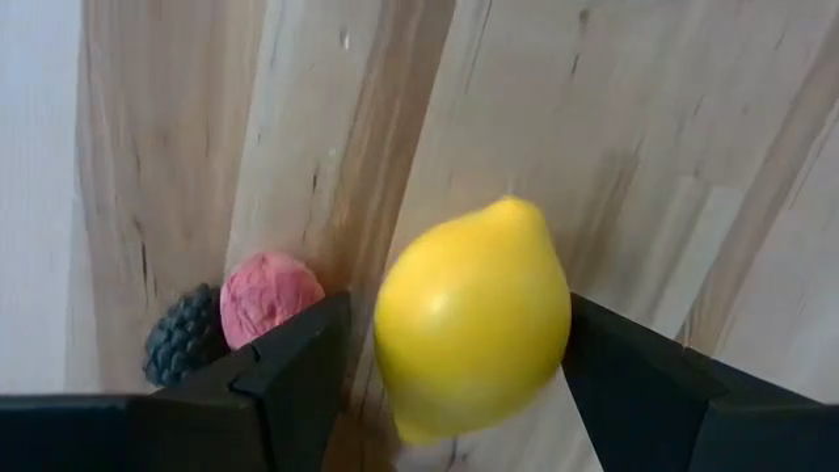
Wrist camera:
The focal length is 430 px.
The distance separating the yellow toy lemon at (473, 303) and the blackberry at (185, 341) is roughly 3.0 inches.
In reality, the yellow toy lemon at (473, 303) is 1.7 inches wide.
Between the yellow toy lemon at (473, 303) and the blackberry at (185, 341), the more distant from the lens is the blackberry.
